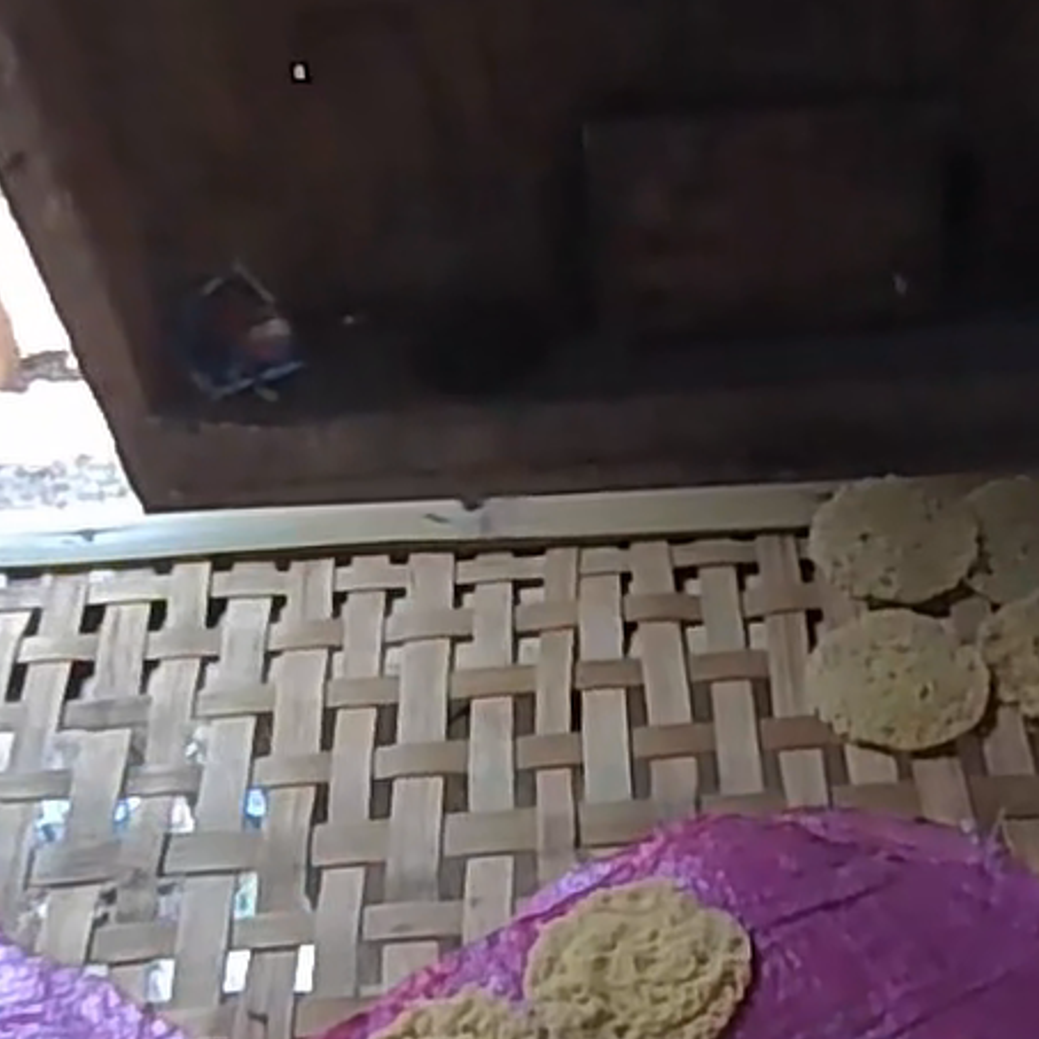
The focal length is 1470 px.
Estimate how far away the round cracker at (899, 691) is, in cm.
67.9
